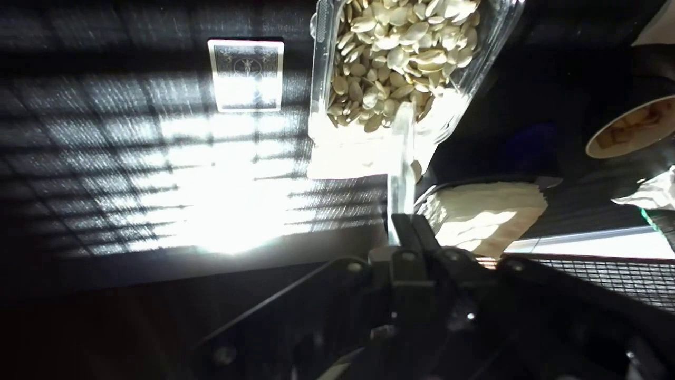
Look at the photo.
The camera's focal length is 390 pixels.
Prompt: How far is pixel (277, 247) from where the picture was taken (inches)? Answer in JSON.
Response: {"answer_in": 30.2}

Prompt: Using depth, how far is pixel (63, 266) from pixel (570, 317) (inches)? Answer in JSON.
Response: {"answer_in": 31.6}

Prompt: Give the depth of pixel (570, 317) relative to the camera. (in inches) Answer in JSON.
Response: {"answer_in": 4.2}

